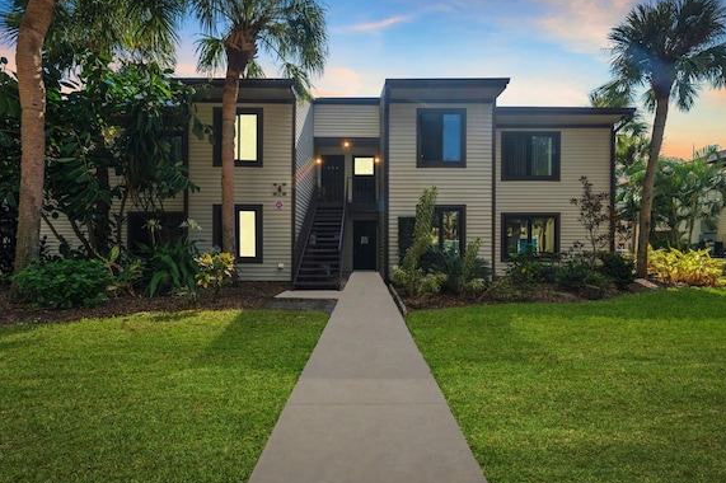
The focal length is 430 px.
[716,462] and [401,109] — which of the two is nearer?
[716,462]

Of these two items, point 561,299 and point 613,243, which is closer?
point 561,299

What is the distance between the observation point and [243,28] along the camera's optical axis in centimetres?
1094

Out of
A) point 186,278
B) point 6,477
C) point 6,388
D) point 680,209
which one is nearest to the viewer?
point 6,477

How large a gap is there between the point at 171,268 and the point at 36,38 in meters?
5.42

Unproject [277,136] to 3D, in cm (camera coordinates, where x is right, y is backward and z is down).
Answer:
(-270, -1360, -332)

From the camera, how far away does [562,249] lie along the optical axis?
15.4 metres

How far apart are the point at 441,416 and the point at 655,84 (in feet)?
48.6

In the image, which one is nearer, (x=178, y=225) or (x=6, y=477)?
(x=6, y=477)

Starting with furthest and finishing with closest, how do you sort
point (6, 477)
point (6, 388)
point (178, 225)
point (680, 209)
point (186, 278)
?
1. point (680, 209)
2. point (178, 225)
3. point (186, 278)
4. point (6, 388)
5. point (6, 477)

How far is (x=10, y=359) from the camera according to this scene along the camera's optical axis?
214 inches

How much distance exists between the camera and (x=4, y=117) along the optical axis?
33.3 ft

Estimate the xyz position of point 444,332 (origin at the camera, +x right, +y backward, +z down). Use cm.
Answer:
(138, -717, 155)

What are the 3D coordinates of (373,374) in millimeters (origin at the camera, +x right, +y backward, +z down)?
(123, -5032, 1588)

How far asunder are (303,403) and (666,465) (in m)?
2.94

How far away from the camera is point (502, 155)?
15.6 m

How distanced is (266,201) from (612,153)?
41.2 ft

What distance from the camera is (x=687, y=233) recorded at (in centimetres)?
2431

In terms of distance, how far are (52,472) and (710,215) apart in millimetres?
26247

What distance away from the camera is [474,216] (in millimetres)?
14041

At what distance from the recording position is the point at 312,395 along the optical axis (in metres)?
4.29

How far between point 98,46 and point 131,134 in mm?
2820

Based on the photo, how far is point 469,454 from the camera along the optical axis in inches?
121
